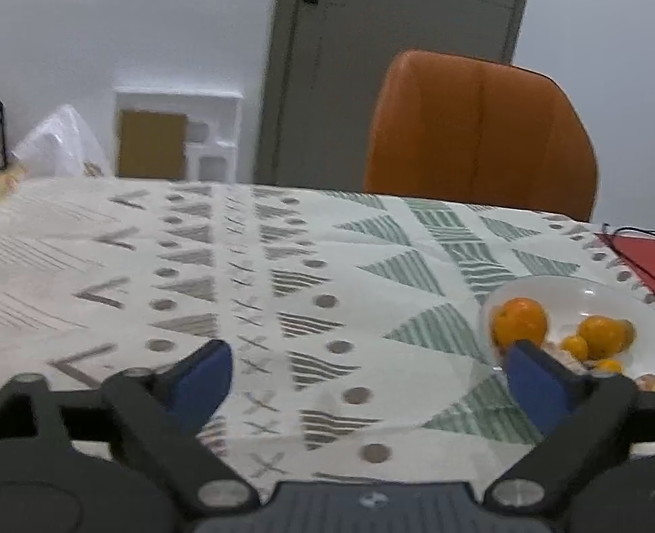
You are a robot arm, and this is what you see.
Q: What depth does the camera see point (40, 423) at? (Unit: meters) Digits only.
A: 0.075
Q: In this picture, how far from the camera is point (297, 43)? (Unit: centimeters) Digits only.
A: 158.5
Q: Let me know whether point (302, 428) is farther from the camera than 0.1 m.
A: yes
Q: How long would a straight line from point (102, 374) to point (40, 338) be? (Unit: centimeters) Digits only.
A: 6.2
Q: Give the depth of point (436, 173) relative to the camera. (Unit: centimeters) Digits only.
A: 82.7
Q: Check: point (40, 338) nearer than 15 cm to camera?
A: no
